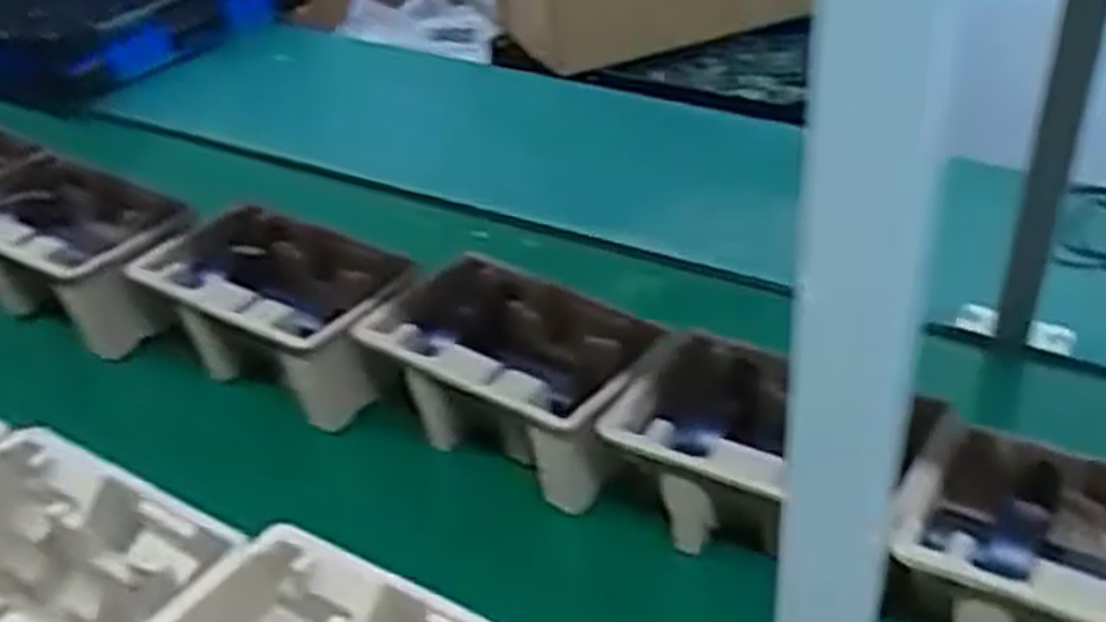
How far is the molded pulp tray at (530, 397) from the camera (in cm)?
87.1
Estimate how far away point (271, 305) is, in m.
0.884
